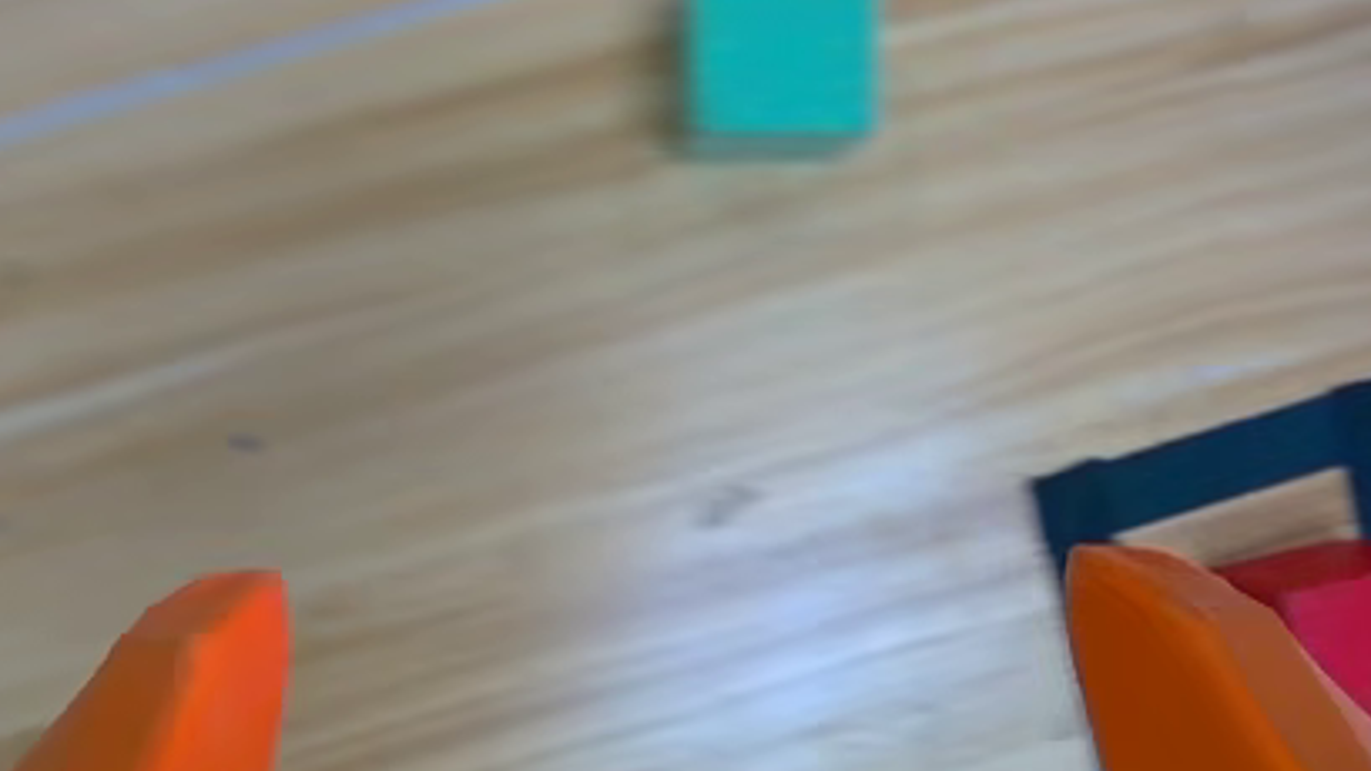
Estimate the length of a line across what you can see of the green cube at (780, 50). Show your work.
Physical size ≈ 4.2 cm
Edge pixels: (685, 50), (876, 50)
Size in pixels = 876 − 685 = 191 px
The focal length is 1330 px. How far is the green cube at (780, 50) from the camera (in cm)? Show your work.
Depth = focal length × physical size / size in pixels = 1330 × 4.2 / 191 = 29.2 cm
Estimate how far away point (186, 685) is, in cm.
10.9
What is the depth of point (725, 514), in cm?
33.6
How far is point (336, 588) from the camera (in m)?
0.334
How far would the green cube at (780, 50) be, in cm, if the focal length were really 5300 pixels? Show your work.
Depth = focal length × physical size / size in pixels = 5300 × 4.2 / 191 = 116.5 cm
